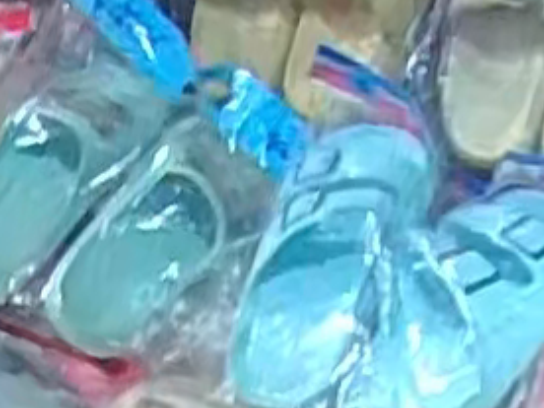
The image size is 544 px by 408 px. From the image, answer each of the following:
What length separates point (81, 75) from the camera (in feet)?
3.646

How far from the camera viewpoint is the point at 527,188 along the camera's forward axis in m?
0.961

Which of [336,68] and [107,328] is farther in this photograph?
[336,68]

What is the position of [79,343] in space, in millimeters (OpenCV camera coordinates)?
(-136, 100, 936)

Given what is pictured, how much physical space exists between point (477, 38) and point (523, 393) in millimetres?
274

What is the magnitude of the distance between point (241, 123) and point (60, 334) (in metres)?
0.234

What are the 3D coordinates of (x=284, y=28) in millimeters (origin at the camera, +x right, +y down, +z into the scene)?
(11, -149, 1131)

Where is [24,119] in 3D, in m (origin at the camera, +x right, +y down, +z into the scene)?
(-0.191, -0.066, 1.013)

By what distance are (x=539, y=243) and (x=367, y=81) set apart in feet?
0.594

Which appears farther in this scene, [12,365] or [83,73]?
[83,73]

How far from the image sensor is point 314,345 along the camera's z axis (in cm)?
90.4

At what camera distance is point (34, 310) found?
92.7 cm

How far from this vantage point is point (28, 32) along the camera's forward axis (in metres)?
1.032

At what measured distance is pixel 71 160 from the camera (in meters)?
1.005

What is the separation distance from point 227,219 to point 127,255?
8.1cm

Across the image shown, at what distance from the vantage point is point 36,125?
1.006m

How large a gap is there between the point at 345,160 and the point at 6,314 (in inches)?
10.58

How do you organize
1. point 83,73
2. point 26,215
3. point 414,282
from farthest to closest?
point 83,73
point 26,215
point 414,282

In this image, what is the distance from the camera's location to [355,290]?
2.987 feet

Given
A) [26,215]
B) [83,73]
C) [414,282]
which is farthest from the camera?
[83,73]

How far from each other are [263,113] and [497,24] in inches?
7.60

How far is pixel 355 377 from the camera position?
885 millimetres

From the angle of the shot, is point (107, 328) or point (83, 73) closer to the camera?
point (107, 328)
